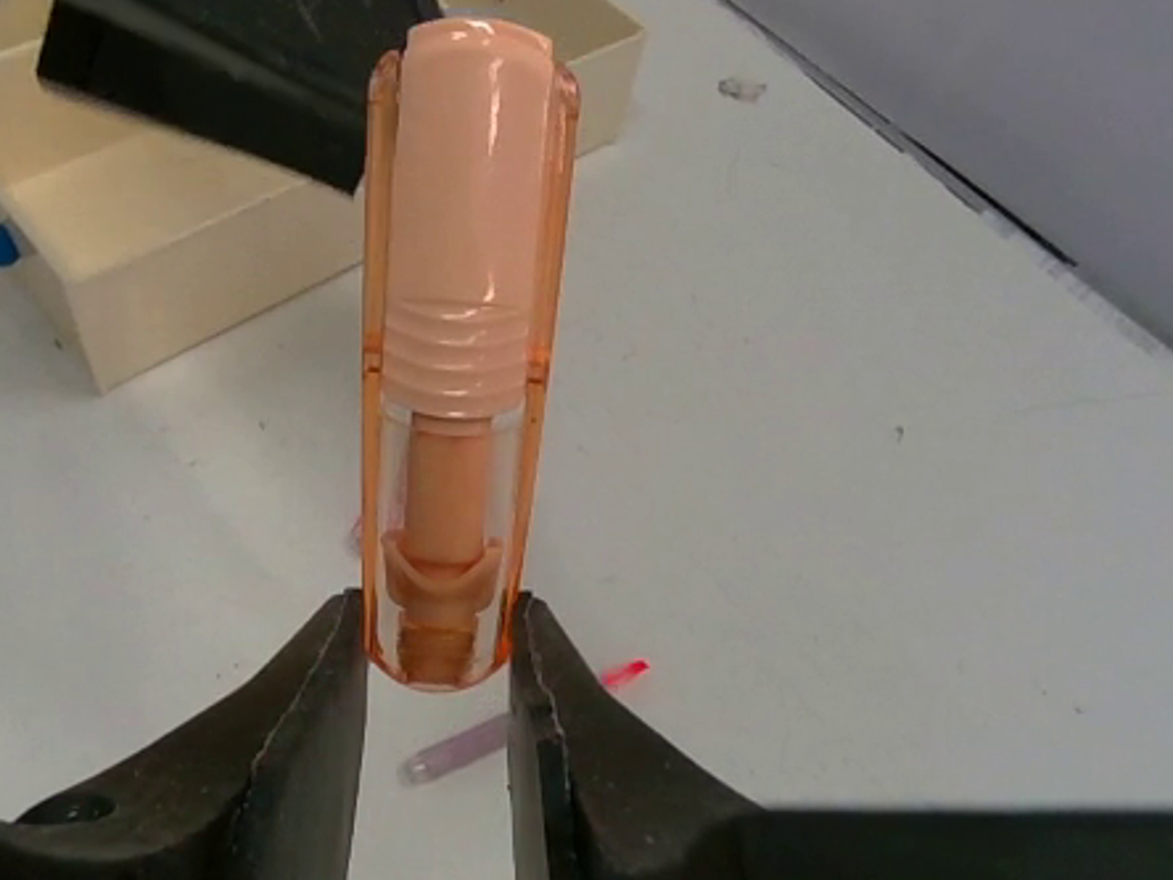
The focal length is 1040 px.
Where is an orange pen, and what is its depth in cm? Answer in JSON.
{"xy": [471, 109], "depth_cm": 12.4}
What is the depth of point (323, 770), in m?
0.11
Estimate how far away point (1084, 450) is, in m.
0.52
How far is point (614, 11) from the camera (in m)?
0.55
